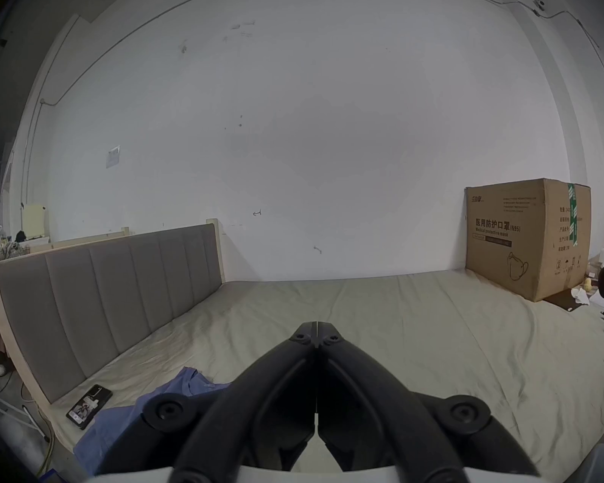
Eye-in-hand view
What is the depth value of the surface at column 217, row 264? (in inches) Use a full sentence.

Along the camera's viewing axis, the surface at column 217, row 264 is 46.4 in out.

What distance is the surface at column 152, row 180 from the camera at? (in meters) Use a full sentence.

Looking through the camera, the surface at column 152, row 180 is about 1.265 m away.

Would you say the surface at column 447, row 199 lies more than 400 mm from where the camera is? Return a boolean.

true

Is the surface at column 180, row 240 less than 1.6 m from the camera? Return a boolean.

true

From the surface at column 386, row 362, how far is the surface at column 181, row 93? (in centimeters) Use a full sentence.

The straight-line distance between the surface at column 386, row 362 and the surface at column 181, row 93 is 187.0 cm.

